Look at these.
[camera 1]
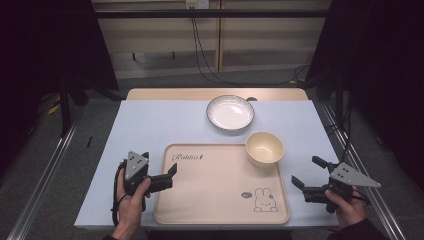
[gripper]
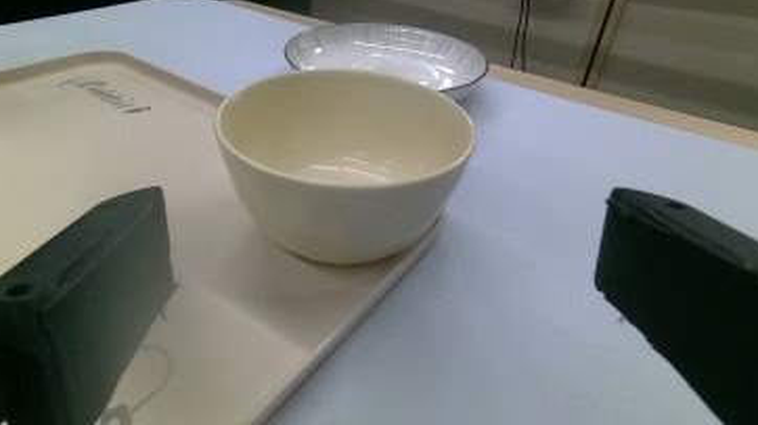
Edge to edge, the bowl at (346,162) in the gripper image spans 4.0 inches.
